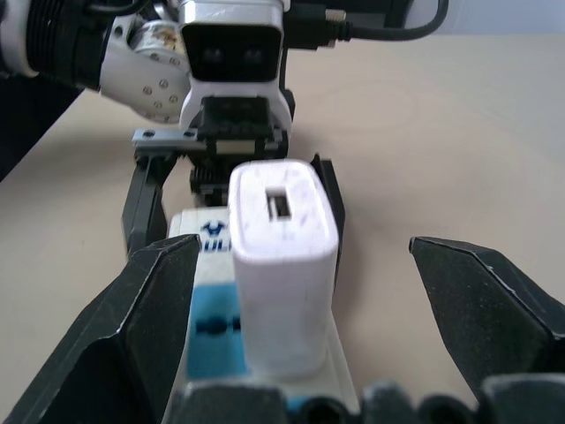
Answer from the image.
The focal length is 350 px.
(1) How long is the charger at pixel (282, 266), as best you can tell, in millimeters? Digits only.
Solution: 61
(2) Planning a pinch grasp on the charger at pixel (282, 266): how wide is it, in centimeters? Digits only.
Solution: 2.4
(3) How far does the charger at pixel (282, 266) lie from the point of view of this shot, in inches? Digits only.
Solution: 3.2
